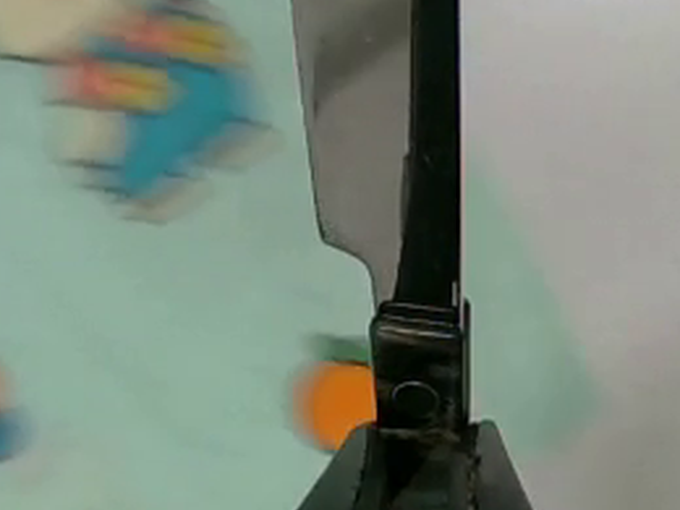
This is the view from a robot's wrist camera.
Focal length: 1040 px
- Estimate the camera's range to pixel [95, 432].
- 0.363 m
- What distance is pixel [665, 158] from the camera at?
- 0.280 m
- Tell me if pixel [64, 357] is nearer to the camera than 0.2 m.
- no
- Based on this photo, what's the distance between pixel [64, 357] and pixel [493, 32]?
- 0.181 m
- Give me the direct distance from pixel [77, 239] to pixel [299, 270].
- 0.078 m
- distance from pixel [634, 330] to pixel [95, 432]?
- 0.187 m
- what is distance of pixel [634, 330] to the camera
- 0.291 m
